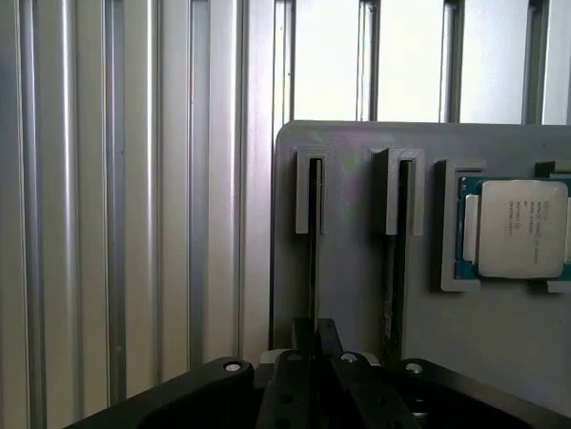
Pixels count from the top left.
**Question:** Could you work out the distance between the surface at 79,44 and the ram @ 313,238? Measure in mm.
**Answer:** 144

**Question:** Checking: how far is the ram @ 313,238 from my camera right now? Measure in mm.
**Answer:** 162

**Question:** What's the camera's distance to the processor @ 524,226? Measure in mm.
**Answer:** 159

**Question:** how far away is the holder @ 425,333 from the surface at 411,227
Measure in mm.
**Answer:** 58

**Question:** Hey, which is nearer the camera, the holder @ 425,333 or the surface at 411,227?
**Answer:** surface at 411,227

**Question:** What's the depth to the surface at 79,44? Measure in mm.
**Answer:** 178

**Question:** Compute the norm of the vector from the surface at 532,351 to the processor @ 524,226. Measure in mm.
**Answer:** 64

